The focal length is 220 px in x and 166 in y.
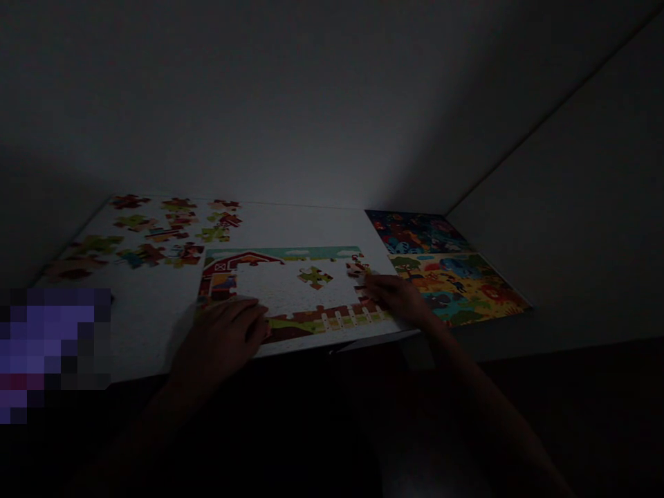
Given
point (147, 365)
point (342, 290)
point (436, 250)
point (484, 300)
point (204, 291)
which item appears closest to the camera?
point (147, 365)

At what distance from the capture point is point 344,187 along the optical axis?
0.63 m

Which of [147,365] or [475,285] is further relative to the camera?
[475,285]

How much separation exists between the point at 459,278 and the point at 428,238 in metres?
0.18

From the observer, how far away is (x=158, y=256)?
39.4cm

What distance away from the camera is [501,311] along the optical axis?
0.46 meters

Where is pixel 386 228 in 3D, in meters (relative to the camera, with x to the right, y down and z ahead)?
(0.159, -0.081, 0.615)

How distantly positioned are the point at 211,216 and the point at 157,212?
100mm

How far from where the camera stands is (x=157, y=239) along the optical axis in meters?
0.42

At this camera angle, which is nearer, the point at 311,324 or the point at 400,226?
the point at 311,324

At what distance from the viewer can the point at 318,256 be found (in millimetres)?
469

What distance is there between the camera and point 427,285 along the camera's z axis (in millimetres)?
469

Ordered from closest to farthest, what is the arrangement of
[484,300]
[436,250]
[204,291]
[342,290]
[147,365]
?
1. [147,365]
2. [204,291]
3. [342,290]
4. [484,300]
5. [436,250]

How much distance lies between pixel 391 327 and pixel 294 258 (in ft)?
0.83

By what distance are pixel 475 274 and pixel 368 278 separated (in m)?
0.32

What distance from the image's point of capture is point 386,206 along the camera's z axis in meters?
0.66

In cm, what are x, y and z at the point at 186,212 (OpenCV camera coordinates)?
(-31.5, -10.5, 49.7)

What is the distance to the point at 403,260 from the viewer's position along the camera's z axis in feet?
1.71

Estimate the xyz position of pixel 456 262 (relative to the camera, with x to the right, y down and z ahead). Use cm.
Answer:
(34.1, 4.9, 56.1)

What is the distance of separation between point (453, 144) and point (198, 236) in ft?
2.21

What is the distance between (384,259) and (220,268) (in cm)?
34.2

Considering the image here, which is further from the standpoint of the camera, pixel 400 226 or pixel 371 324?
pixel 400 226

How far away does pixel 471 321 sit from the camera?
0.42m
